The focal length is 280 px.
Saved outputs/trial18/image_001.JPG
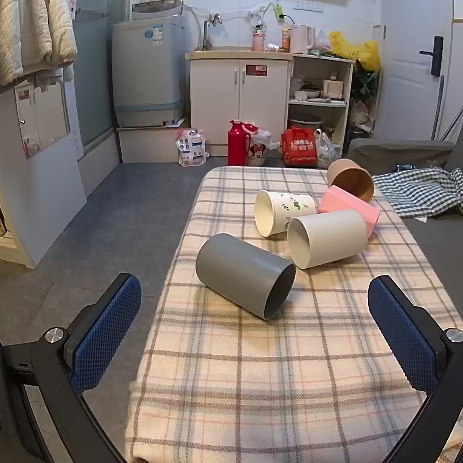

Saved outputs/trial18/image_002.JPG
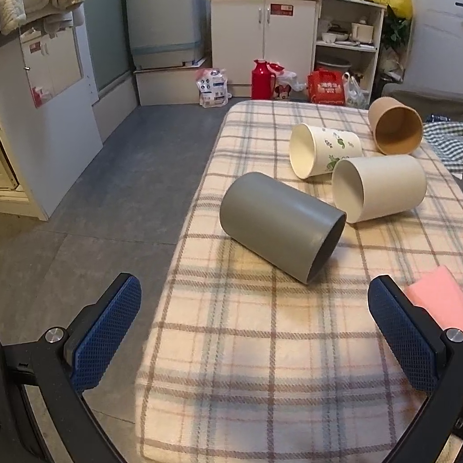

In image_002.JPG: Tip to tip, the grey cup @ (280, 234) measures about 0.12 meters.
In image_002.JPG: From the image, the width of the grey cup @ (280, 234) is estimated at 0.07 meters.
